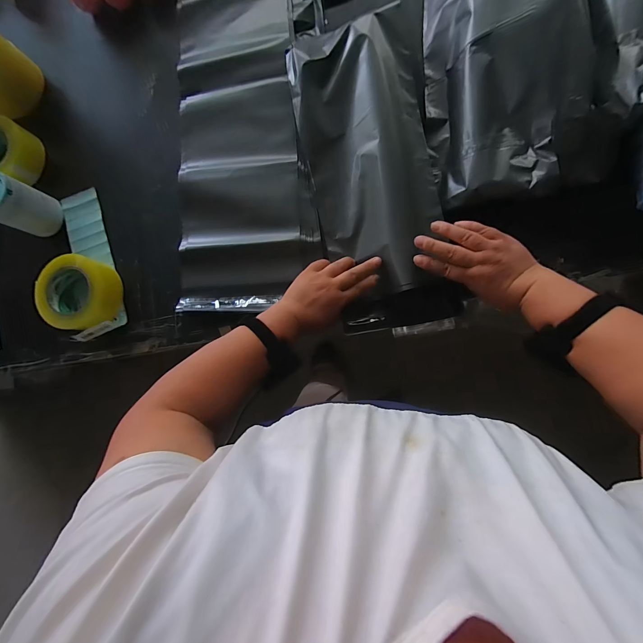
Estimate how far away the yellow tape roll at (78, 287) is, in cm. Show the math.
Opposite edges: (34, 292), (123, 292)
Physical span ~ 15.4 cm
Span in pixels = 123 - 34 = 89 px
Focal length ~ 320 px
Distance from the camera = focal length * physical span / span in pixels = 320 * 15.4 / 89 = 55.4 cm
